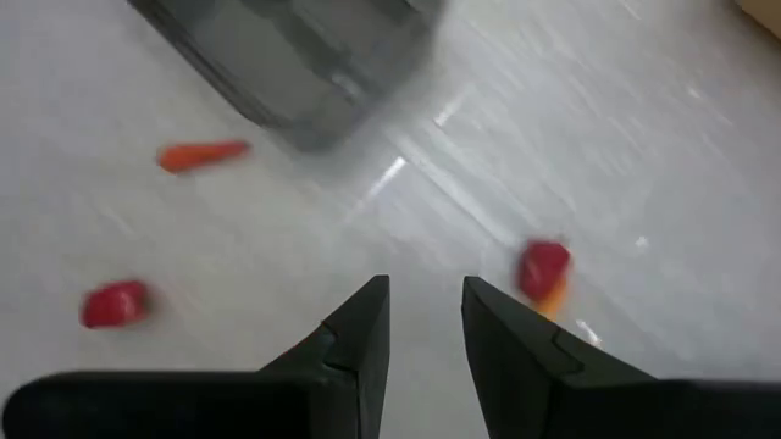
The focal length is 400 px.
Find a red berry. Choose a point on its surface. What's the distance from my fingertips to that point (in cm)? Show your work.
Where the fingertips would meet: pixel (431, 290), depth ≈ 10.9 cm
Red berry: pixel (115, 304), depth ≈ 22.6 cm
Ahead = object depth - fingertip depth = 22.6 - 10.9 = 11.7 cm
Right of the fingertips ≈ -17.0 cm
Down from the fingertips ≈ 2.8 cm
Total distance = √(ahead² + right² + down²) = √(11.7² + (-17.0)² + 2.8²) = 20.8 cm
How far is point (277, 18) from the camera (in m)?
0.264
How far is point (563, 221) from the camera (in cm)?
25.2
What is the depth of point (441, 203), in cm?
25.3
